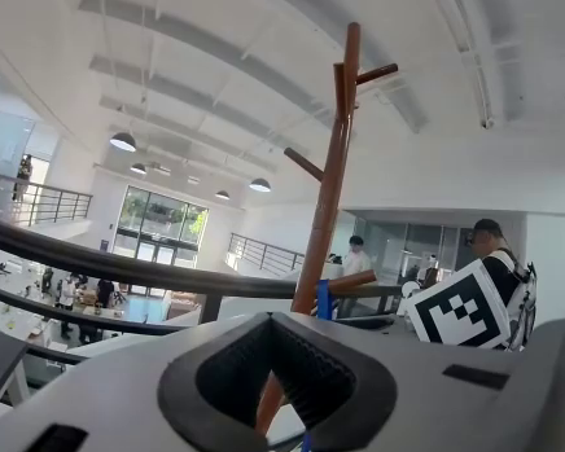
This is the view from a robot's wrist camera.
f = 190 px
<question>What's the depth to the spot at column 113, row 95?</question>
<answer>~2.91 m</answer>
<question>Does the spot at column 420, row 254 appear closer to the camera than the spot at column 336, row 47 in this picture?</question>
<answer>No</answer>
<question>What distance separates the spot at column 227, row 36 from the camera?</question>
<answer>~2.06 m</answer>
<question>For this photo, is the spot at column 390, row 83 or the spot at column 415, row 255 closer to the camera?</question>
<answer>The spot at column 390, row 83</answer>
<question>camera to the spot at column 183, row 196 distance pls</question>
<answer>~5.74 m</answer>
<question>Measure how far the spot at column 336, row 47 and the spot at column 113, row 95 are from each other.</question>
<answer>~4.58 m</answer>
